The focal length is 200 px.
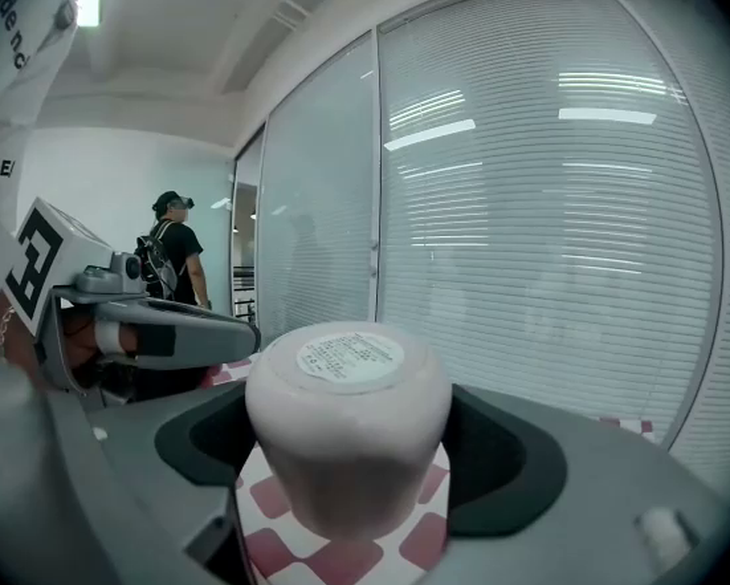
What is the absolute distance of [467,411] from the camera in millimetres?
75

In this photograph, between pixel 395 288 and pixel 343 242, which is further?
pixel 343 242

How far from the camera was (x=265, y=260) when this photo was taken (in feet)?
4.29

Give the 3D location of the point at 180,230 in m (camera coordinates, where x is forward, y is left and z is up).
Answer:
(1.032, 1.257, 0.432)

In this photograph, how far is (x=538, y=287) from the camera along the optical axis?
424mm

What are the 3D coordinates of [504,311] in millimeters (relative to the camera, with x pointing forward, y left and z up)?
(483, -374, -50)

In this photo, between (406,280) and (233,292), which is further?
(233,292)

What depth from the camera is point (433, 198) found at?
583 millimetres

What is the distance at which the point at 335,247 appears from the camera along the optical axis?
0.85 meters

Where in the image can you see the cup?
[347, 411]

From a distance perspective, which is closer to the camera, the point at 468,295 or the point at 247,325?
the point at 247,325

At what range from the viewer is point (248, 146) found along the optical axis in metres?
1.62

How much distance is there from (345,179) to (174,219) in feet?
4.34

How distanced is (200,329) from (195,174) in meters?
2.63

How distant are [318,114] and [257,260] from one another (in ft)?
3.52

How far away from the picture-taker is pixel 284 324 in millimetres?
1200

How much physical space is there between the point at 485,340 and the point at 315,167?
3.413 feet

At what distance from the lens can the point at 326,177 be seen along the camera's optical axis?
2.826ft
